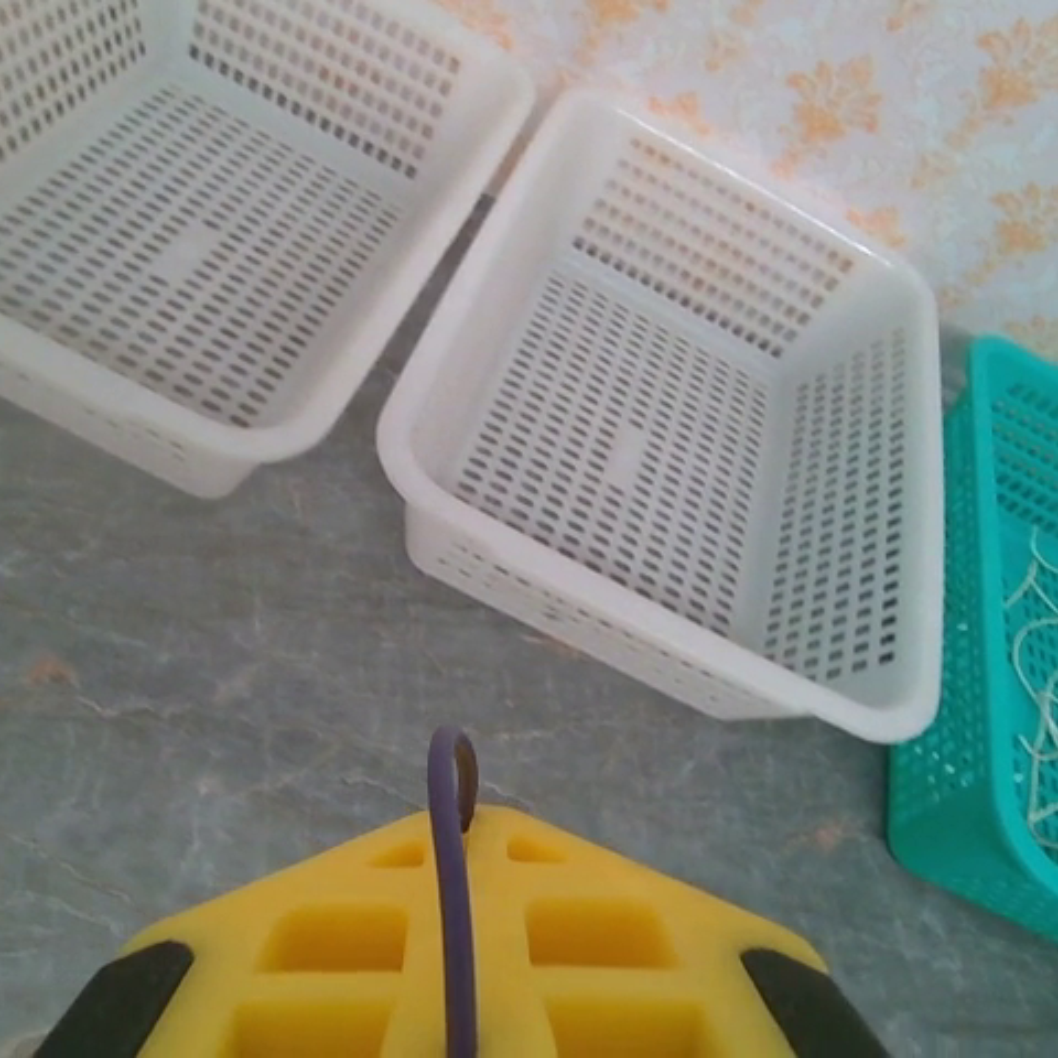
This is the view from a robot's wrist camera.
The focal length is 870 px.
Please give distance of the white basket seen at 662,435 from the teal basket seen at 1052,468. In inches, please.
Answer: 11
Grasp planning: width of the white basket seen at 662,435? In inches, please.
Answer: 10
